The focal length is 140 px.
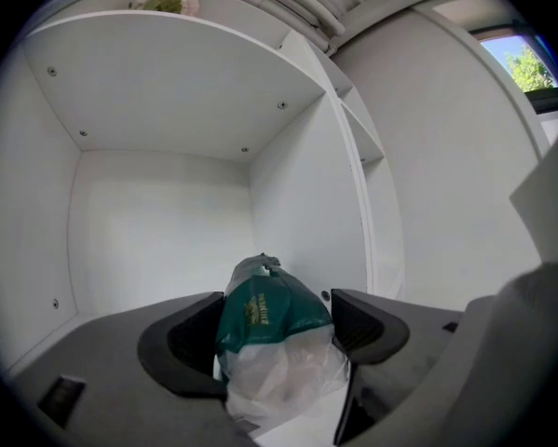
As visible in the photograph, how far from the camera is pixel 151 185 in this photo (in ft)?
0.70

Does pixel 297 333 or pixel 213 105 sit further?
pixel 213 105

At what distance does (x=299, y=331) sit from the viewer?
7.5 cm

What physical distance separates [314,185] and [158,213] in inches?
11.11

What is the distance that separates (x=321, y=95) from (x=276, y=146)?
4.73 inches

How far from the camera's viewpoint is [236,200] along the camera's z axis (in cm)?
32.2

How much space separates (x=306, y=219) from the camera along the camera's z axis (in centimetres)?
20.2

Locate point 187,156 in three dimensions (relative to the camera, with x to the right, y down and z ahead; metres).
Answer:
(-0.201, -0.146, 0.259)

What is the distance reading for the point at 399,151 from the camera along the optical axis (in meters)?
0.47

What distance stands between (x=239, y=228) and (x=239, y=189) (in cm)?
9.6

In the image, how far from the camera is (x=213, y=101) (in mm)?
156

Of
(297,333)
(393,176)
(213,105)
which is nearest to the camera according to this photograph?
(297,333)

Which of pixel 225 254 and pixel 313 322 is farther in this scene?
pixel 225 254

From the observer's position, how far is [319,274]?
187 mm

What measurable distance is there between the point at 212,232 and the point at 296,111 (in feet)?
0.92

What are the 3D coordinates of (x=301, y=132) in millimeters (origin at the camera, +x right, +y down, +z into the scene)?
(36, -145, 198)

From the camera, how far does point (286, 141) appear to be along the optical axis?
0.739ft

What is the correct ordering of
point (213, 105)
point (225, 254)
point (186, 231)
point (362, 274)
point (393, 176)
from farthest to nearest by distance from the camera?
point (393, 176)
point (225, 254)
point (186, 231)
point (213, 105)
point (362, 274)

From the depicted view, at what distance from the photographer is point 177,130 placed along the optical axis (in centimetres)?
18.9

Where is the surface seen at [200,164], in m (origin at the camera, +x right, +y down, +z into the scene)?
(-0.176, -0.133, 0.277)

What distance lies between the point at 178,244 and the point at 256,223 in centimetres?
16.8

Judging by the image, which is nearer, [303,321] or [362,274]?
[303,321]

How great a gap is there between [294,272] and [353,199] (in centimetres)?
14.4
